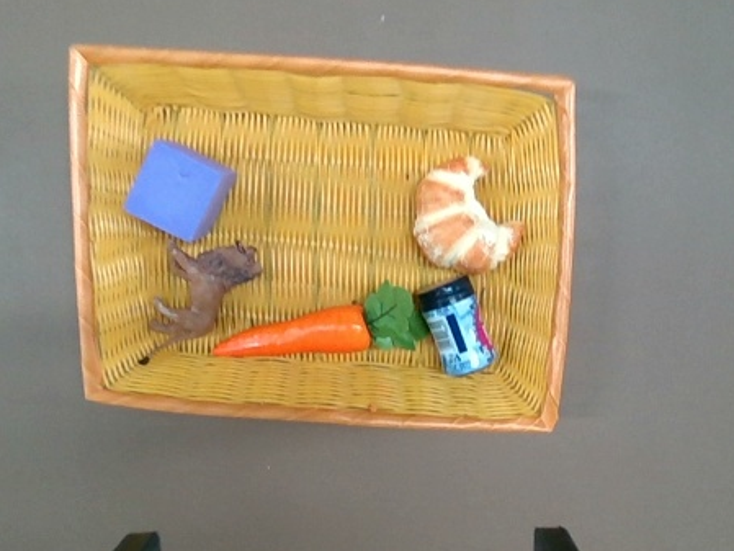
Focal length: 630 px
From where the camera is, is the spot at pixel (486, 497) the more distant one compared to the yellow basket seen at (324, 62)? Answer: Yes
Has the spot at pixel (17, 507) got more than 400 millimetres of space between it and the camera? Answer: Yes
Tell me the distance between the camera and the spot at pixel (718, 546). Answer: Somewhere near 580 millimetres.
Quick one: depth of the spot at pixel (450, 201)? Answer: The depth is 527 millimetres.
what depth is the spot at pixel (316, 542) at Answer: The depth is 593 millimetres.
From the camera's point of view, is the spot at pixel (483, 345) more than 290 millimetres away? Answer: Yes
